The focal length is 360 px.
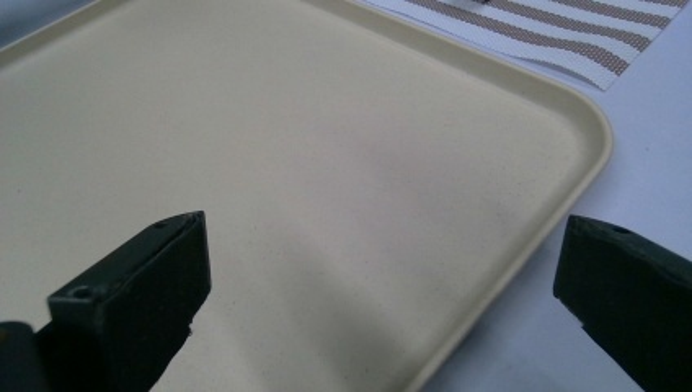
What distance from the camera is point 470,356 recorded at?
0.122 m

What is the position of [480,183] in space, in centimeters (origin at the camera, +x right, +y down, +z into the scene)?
(5.9, -0.5, 15.5)

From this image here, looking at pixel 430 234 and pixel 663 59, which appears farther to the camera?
pixel 663 59

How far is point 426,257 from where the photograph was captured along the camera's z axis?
14.1cm

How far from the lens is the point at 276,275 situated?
0.148 metres

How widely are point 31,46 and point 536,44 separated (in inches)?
14.59

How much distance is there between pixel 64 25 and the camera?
29.0cm

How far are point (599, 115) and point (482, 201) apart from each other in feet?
0.204

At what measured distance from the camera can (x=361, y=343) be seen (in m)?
0.128

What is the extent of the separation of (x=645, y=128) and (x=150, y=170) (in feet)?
0.805

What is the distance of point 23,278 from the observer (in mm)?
169

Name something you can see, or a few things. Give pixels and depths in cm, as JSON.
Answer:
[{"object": "cream tray", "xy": [521, 245], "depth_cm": 13.7}, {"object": "brown-and-white striped placemat", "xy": [563, 38], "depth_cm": 20.0}, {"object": "pale tabletop", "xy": [643, 154], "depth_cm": 15.3}]

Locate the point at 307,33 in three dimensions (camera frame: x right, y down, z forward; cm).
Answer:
(-2.5, -10.9, 23.8)

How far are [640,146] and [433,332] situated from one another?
0.125 m

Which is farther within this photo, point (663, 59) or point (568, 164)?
point (663, 59)

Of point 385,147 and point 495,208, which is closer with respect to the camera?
point 495,208

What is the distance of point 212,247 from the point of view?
0.160 meters

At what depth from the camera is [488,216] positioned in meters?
0.146
